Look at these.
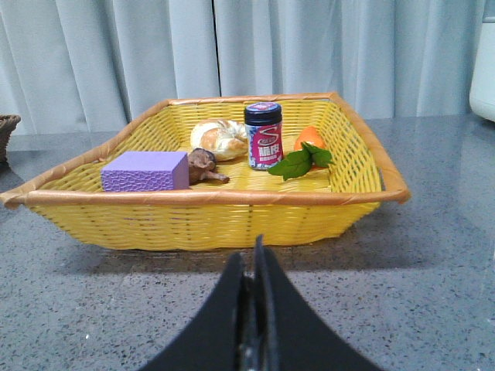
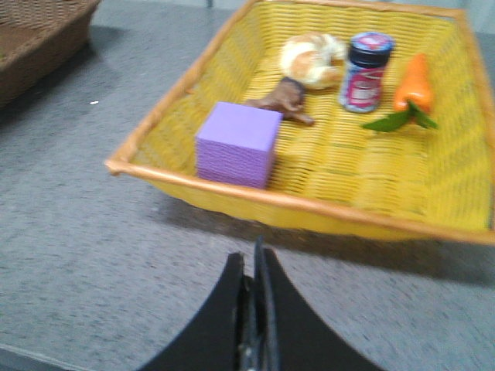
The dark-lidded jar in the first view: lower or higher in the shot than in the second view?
lower

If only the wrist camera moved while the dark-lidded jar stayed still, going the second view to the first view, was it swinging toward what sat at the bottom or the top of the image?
the top

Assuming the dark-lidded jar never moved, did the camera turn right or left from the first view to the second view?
left

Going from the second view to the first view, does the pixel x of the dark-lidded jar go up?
no

